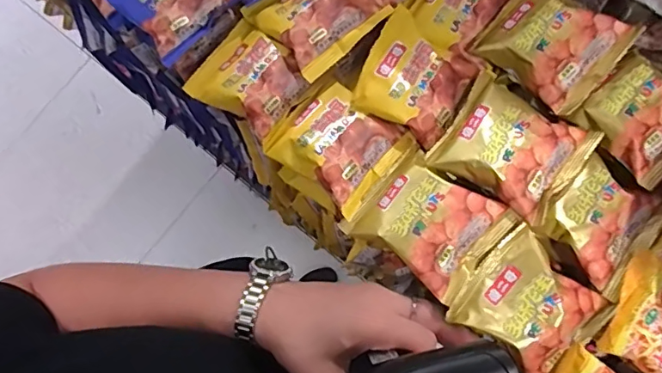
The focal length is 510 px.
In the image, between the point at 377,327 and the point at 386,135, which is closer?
the point at 377,327

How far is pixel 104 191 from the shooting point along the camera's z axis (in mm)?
1542

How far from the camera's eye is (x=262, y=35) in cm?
40.1

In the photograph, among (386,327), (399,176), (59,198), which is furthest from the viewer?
(59,198)

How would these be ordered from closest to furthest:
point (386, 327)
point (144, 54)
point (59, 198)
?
1. point (386, 327)
2. point (144, 54)
3. point (59, 198)

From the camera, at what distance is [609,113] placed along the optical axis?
36.0 centimetres

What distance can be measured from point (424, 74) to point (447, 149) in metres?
0.060

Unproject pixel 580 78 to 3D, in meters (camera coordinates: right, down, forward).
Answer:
(0.180, -0.078, 0.367)

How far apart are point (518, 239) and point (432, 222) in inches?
2.43

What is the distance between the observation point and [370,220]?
0.375 meters

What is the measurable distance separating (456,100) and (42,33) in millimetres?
1838

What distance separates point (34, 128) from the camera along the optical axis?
5.197 ft

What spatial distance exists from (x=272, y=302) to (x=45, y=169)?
57.52 inches

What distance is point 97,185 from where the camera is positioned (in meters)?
1.549

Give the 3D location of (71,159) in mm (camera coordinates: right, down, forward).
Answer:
(-801, -84, 1575)

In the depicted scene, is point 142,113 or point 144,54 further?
point 142,113

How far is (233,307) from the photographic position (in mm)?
373

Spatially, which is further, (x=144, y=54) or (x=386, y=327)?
(x=144, y=54)

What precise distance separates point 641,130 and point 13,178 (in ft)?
5.520

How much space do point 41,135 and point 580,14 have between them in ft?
5.356

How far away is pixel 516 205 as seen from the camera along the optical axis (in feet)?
1.159

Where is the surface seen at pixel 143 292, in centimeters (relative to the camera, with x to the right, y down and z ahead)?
(-14.6, 8.3, 39.6)

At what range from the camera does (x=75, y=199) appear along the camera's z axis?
153.1 cm
